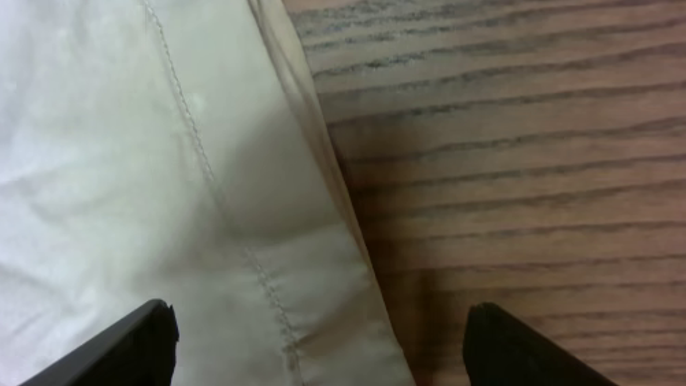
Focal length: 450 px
Input: Along the gripper's forward direction, how far do the fingertips have left to the cloth @ (114,178)? Round it.
Output: about 0.05 meters
Input: How far should the hand move laterally to line up with the cloth @ (114,178)? Round it.
Output: 0.06 meters to the left
